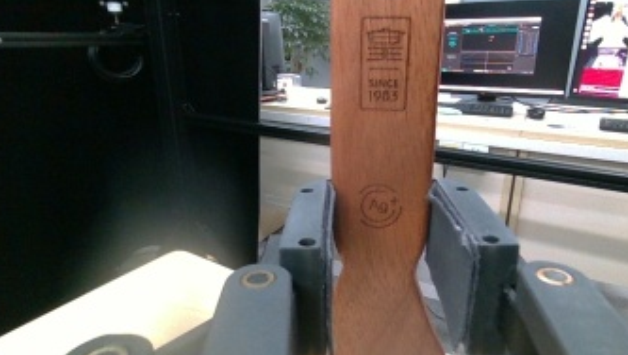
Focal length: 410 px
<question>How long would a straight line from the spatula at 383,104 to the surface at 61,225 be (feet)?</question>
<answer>About 5.5 ft</answer>
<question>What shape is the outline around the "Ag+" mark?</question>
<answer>It is round, like a circle.</answer>
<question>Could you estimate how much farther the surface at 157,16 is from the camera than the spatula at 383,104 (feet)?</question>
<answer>About 4.5 ft</answer>
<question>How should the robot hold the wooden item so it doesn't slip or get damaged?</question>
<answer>Grip its flat sides firmly but gently.</answer>
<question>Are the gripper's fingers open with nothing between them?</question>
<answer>No, they have a wooden object between them.</answer>
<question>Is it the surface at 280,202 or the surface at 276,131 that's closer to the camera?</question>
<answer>The surface at 276,131</answer>
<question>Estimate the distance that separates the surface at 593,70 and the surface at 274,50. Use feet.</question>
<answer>About 5.2 ft</answer>
